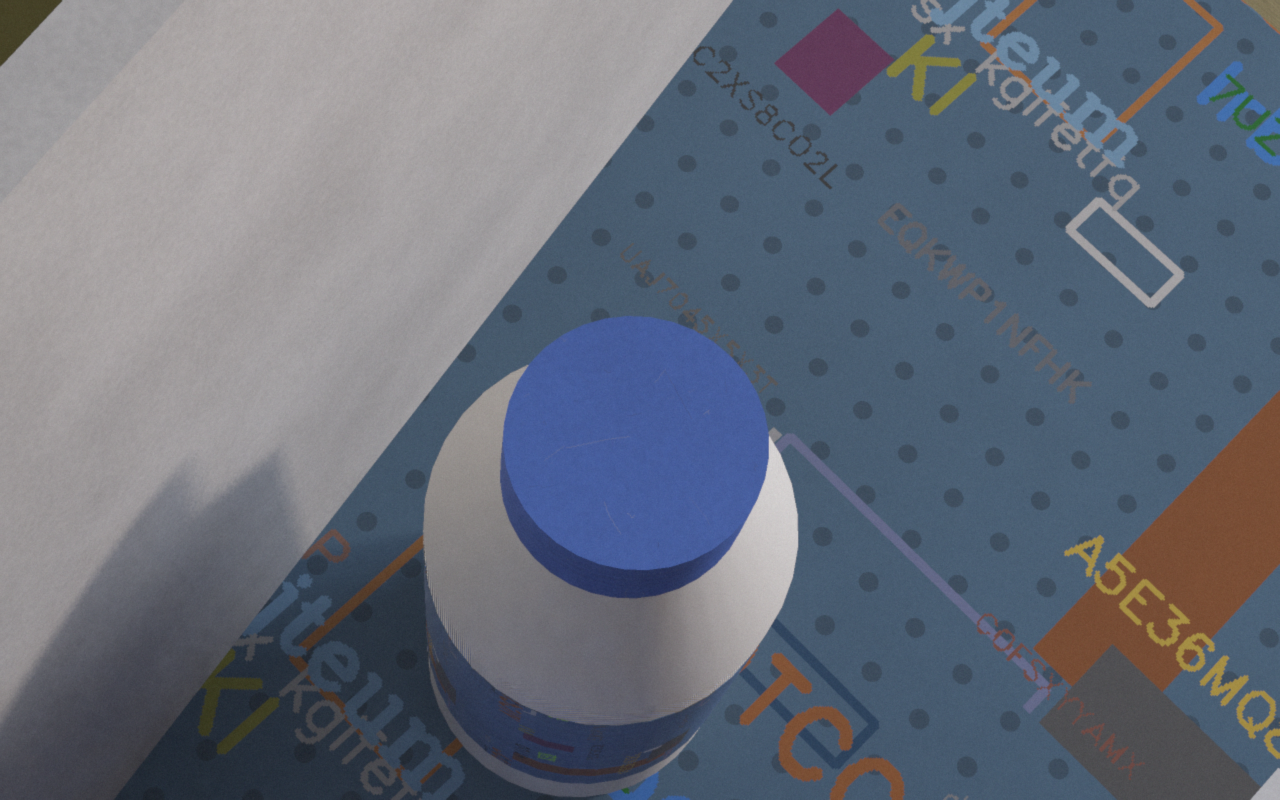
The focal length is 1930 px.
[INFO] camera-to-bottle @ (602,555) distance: 211 millimetres.
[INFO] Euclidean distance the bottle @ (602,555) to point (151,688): 103 millimetres.
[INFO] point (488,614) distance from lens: 235 millimetres.
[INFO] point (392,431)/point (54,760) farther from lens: Point (392,431).
